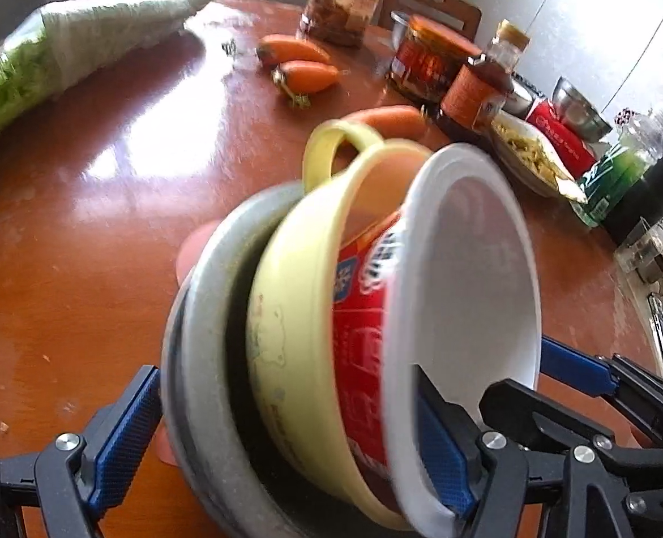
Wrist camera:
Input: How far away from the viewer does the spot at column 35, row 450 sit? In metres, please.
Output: ~0.087 metres
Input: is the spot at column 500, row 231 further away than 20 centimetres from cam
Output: Nope
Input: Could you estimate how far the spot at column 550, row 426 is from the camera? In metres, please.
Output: ~0.090 metres
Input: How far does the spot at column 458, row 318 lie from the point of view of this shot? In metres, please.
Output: ~0.127 metres
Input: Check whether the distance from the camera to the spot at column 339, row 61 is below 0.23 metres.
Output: Nope
